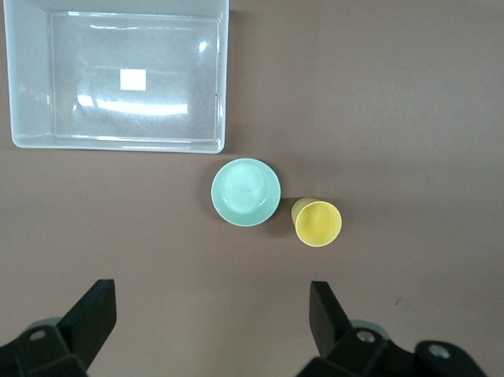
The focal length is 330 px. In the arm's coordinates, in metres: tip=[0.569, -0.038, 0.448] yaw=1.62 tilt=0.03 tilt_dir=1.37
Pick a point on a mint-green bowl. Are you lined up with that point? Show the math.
Mint-green bowl: at (246, 185)
Spot straight below the gripper: (221, 187)
Offset right in the image ≈ 0.045 m
Offset up in the image ≈ 0.002 m
Image right, in the arm's axes = (cos(yaw), sin(yaw)) = (cos(1.62), sin(1.62)) = (-0.049, 0.999)
Image up, in the arm's axes = (-sin(yaw), cos(yaw)) = (-0.999, -0.049)
Move = offset right * image right + offset up * image up = 0.045 * (-0.049, 0.999) + 0.002 * (-0.999, -0.049) = (-0.004, 0.045) m
Target = tip + move = (0.569, -0.038) + (-0.004, 0.045) = (0.565, 0.007) m
Length of the move = sqrt((-0.004)^2 + 0.045^2) = 0.045 m
Lined up (within 0.02 m)? 0.045 >= 0.02, so no
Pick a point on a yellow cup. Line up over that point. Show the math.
Yellow cup: at (317, 219)
Spot straight below the gripper: (221, 187)
Offset right in the image ≈ 0.166 m
Offset up in the image ≈ -0.058 m
Image right, in the arm's axes = (cos(yaw), sin(yaw)) = (cos(1.62), sin(1.62)) = (-0.049, 0.999)
Image up, in the arm's axes = (-sin(yaw), cos(yaw)) = (-0.999, -0.049)
Move = offset right * image right + offset up * image up = 0.166 * (-0.049, 0.999) + (-0.058) * (-0.999, -0.049) = (0.050, 0.169) m
Target = tip + move = (0.569, -0.038) + (0.050, 0.169) = (0.619, 0.131) m
Length of the move = sqrt(0.050^2 + 0.169^2) = 0.176 m
Already lined up (within 0.02 m)? 0.176 >= 0.02, so no
